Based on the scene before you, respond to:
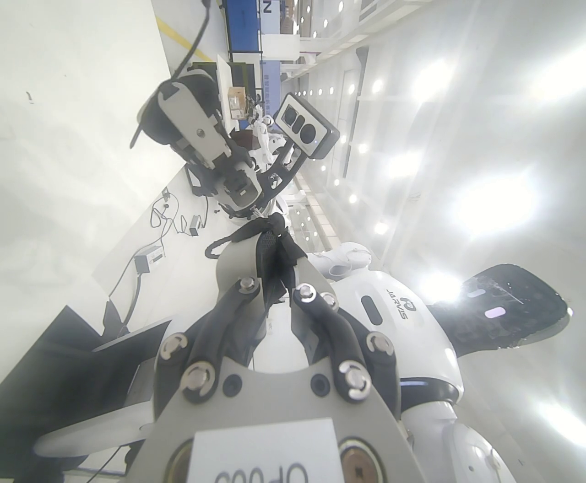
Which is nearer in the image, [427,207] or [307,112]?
[307,112]

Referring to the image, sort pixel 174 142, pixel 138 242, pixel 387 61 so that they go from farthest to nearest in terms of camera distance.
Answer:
pixel 387 61
pixel 138 242
pixel 174 142

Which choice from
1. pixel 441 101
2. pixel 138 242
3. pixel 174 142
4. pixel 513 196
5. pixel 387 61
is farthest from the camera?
pixel 387 61

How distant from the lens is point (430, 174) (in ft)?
10.515

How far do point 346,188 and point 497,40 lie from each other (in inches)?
152.36

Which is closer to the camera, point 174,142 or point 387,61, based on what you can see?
point 174,142

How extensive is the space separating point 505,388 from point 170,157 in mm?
4468

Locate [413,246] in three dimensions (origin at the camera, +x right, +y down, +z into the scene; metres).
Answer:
(2.531, 0.129, 3.921)

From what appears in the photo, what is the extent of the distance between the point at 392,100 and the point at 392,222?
7.834 feet

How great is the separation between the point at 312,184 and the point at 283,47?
373.9cm

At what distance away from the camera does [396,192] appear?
4118mm

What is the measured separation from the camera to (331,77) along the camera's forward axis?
19.742ft

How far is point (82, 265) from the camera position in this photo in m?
0.280

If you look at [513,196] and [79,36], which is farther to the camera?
[513,196]

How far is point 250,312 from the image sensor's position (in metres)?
0.092

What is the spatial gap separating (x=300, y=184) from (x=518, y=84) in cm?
549.0

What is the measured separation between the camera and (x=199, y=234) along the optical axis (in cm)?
234.5

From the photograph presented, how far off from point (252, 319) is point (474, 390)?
15.417 ft

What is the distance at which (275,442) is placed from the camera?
4.9 cm

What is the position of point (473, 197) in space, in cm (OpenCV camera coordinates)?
(233.7, -51.6, 249.5)

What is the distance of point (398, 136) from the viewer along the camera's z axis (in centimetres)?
395.5

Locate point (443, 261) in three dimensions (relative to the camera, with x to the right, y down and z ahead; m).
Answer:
(2.602, 0.350, 3.281)

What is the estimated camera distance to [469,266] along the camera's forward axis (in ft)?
9.314
